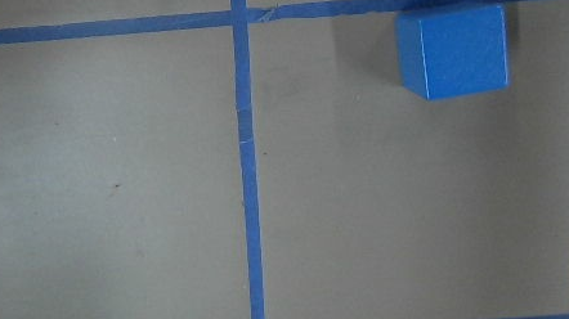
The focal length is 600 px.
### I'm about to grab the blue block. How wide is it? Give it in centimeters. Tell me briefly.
The width of the blue block is 6.2 centimeters.

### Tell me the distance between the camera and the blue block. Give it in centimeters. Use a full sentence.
Relative to the camera, the blue block sits at a depth of 34.3 centimeters.

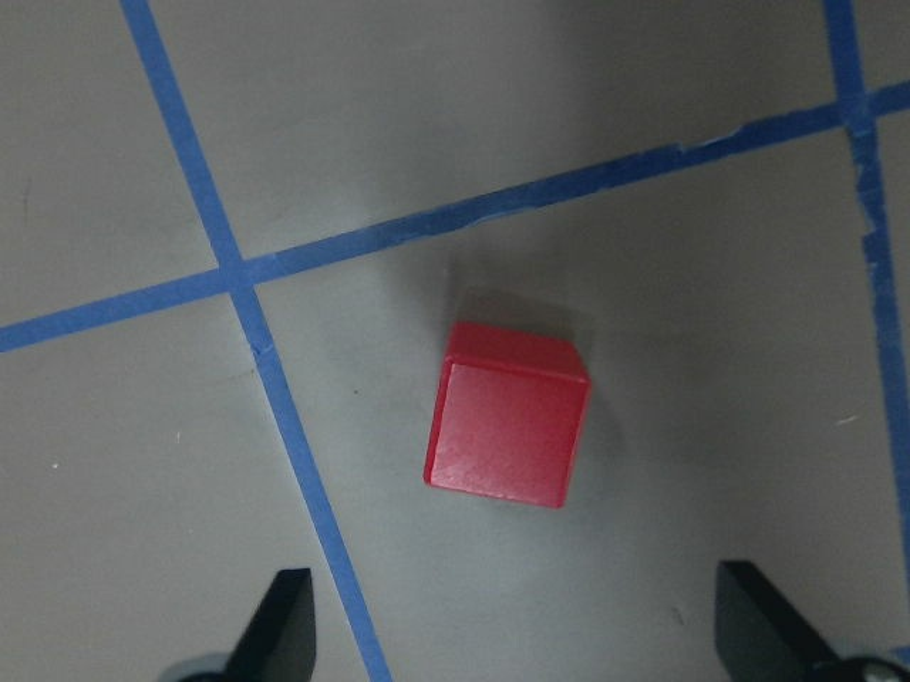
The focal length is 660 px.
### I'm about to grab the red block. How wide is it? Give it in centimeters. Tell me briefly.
The width of the red block is 4.8 centimeters.

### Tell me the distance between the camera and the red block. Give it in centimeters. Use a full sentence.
Relative to the camera, the red block sits at a depth of 21.2 centimeters.

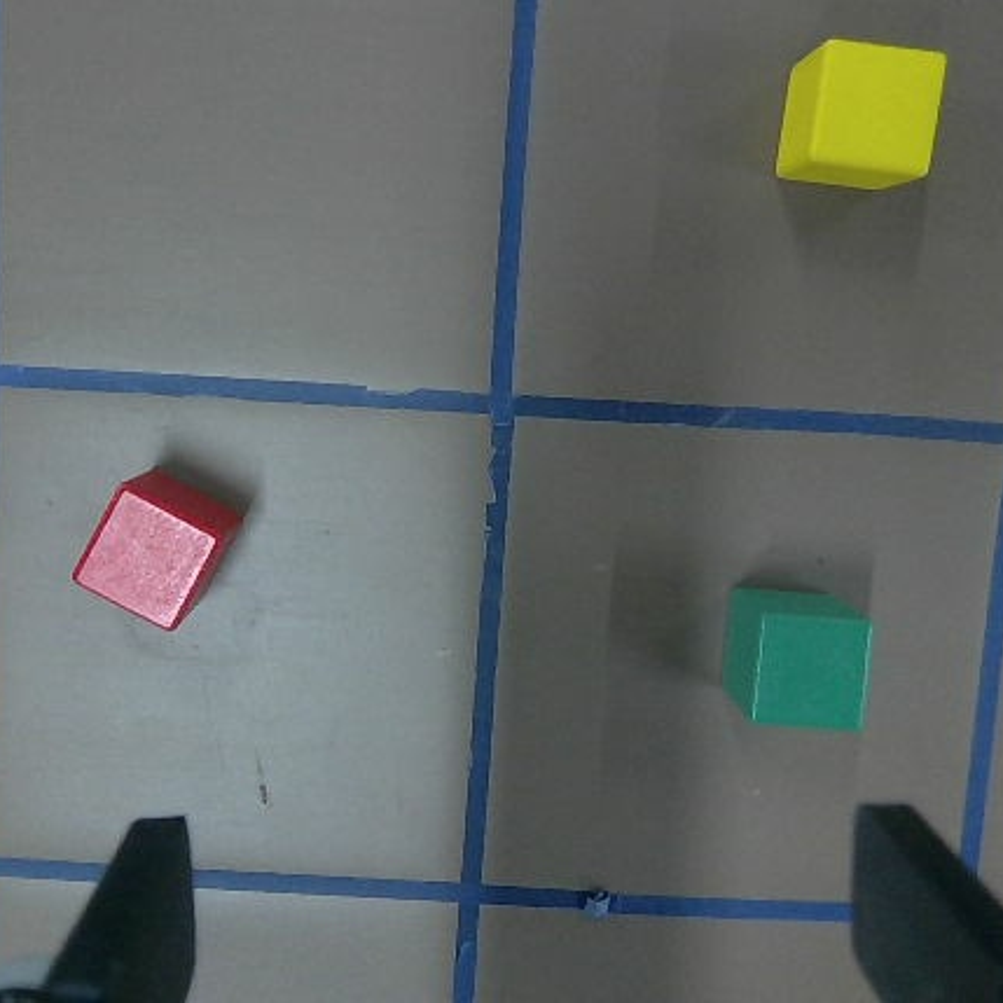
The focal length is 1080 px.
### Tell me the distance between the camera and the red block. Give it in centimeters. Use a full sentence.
Relative to the camera, the red block sits at a depth of 45.6 centimeters.

